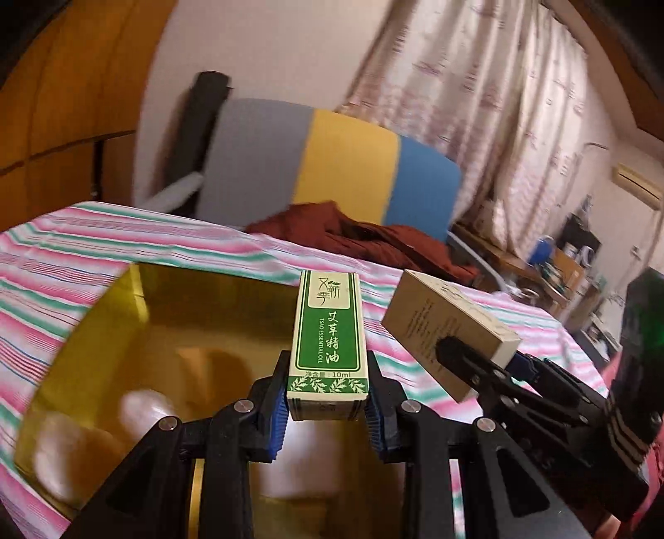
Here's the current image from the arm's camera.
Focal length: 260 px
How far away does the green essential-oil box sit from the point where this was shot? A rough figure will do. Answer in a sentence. In camera coordinates, the green essential-oil box has a depth of 11 centimetres.
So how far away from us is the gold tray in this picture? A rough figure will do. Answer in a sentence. Seen from the camera, the gold tray lies at a depth of 23 centimetres.
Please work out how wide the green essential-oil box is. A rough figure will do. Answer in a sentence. The width across the green essential-oil box works out to 3 centimetres.
